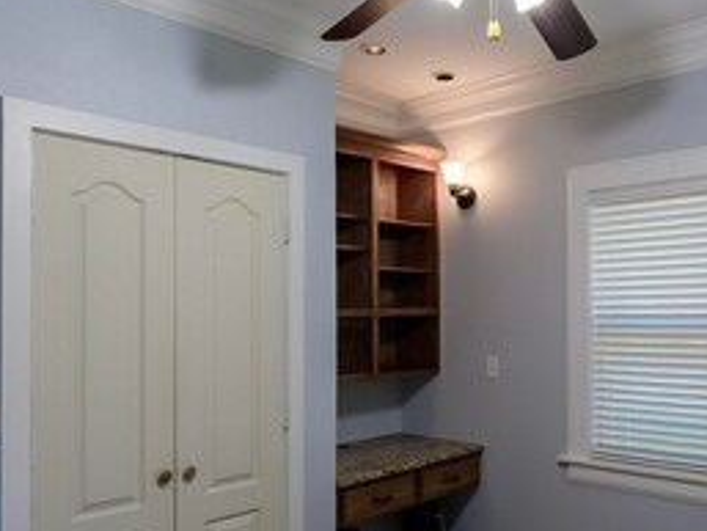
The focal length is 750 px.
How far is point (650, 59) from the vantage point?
10.1 feet

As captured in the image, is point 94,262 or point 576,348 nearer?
point 94,262

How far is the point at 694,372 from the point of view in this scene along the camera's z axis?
2.94 metres

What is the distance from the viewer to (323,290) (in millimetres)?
3137

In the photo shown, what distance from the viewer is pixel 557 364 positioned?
3.44 metres

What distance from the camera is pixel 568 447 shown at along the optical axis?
3.37 meters

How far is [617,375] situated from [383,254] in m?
1.47

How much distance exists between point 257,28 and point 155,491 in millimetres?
1695

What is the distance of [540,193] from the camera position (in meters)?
3.55

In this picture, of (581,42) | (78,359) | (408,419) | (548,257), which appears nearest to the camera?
(581,42)

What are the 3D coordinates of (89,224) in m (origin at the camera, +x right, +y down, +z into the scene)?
(-0.80, -0.12, 2.52)

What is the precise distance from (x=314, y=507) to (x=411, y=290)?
144 centimetres

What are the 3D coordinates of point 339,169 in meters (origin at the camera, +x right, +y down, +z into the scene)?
(-0.03, -0.48, 3.89)

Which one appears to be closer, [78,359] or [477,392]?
[78,359]

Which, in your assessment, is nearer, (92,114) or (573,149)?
(92,114)

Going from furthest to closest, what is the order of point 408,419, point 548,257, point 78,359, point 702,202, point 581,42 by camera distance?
point 408,419 > point 548,257 > point 702,202 > point 78,359 > point 581,42

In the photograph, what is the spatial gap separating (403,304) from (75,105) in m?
2.09

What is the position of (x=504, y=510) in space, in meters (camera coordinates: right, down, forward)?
(0.78, 1.23, 3.65)

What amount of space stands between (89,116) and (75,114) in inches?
1.6

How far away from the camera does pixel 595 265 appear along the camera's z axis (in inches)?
130

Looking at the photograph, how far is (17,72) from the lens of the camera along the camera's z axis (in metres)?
2.40

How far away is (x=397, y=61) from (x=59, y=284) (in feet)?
5.96

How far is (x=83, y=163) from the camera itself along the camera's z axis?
8.24 ft
